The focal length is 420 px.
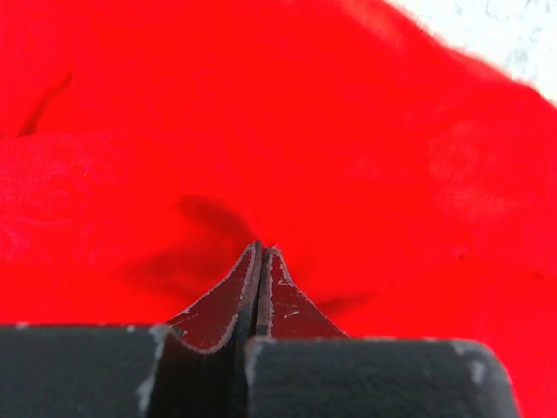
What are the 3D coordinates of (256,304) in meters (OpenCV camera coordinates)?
(-0.005, 0.022, 0.095)

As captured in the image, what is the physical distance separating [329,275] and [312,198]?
37 millimetres

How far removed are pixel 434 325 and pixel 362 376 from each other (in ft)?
0.716

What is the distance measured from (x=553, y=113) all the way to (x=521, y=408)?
0.179 metres

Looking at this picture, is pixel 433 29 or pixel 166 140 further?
pixel 433 29

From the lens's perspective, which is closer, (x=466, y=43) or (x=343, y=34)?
(x=343, y=34)

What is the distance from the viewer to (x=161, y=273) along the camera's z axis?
17.2 cm

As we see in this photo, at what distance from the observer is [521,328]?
0.833ft

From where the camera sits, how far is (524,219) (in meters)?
0.240

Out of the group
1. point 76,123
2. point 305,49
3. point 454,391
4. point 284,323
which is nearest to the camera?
point 454,391

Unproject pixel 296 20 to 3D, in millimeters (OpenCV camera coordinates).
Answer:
(8, -85, 188)

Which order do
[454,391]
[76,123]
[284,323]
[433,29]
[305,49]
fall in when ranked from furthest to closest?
1. [433,29]
2. [305,49]
3. [76,123]
4. [284,323]
5. [454,391]

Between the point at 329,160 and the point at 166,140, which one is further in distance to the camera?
the point at 329,160

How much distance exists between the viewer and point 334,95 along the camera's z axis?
20.1 cm

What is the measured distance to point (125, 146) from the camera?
0.535ft

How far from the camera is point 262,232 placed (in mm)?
189

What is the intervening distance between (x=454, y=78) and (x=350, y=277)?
0.373 feet

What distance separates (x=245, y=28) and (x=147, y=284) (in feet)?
0.382

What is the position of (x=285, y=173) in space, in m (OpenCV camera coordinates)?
(0.003, -0.017, 0.195)

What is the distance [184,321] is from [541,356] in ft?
0.876

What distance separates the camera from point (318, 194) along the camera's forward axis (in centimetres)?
19.9

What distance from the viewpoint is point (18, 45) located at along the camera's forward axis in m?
0.157

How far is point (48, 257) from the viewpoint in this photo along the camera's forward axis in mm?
156
